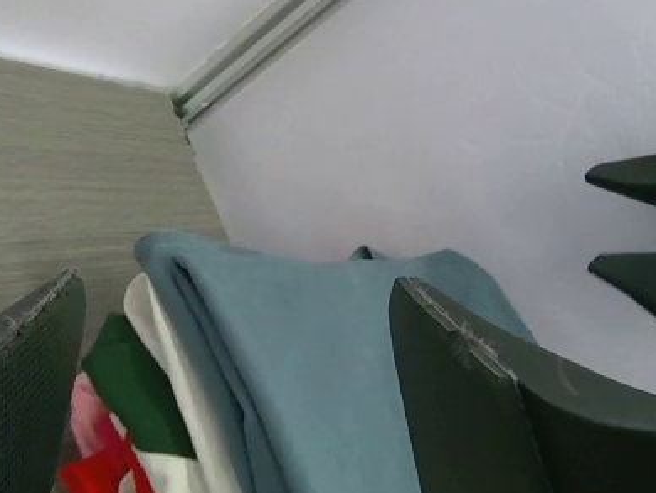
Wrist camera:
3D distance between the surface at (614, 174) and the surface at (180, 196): 29.9 cm
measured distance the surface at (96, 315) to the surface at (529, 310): 29.7 cm
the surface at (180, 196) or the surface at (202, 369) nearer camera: the surface at (202, 369)
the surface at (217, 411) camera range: 25.6 cm
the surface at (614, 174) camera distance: 35.7 cm
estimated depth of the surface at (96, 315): 37.7 cm
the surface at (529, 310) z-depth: 48.6 cm
